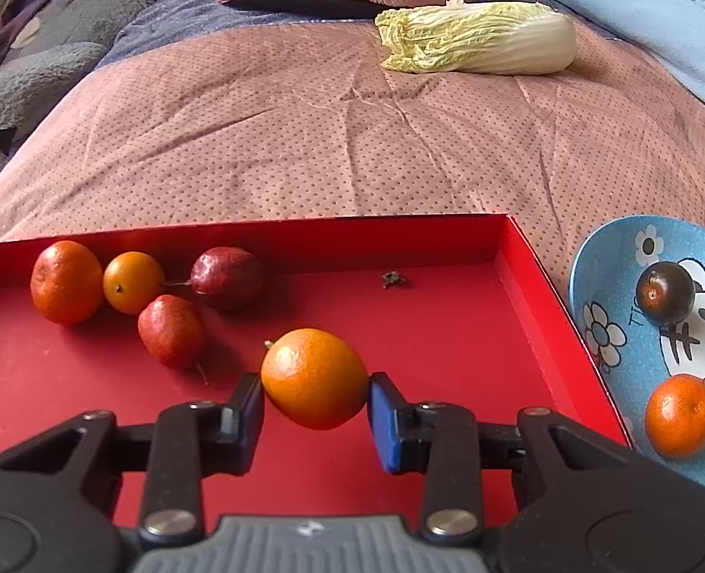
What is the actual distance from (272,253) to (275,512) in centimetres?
12.8

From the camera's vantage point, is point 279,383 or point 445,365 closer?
point 279,383

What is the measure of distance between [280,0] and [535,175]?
38.8cm

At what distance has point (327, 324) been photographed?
0.753 feet

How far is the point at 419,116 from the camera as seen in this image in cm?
37.0

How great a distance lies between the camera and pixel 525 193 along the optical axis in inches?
12.41

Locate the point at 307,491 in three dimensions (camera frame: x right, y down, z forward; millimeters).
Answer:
(-16, 79, 174)

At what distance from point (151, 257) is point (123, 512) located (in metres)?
0.130

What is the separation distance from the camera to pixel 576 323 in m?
0.211

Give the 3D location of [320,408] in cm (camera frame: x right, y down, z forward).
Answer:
(-0.9, 3.5, 13.5)

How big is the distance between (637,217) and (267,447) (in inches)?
10.03

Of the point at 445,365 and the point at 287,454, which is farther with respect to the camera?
the point at 445,365

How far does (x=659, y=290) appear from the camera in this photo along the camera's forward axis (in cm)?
22.8

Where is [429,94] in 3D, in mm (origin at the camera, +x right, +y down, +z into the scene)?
(71, -170, 401)

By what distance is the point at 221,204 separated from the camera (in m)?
0.287

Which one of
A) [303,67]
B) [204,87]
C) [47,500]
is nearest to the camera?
[47,500]

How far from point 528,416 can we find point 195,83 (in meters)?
0.390

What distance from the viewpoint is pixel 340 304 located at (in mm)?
239

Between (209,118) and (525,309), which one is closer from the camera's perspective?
(525,309)

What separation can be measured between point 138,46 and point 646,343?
0.607 m

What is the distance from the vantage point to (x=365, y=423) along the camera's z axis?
0.639 ft

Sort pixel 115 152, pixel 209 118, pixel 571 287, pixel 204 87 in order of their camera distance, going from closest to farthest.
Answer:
pixel 571 287 → pixel 115 152 → pixel 209 118 → pixel 204 87

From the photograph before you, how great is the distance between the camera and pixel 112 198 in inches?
11.09
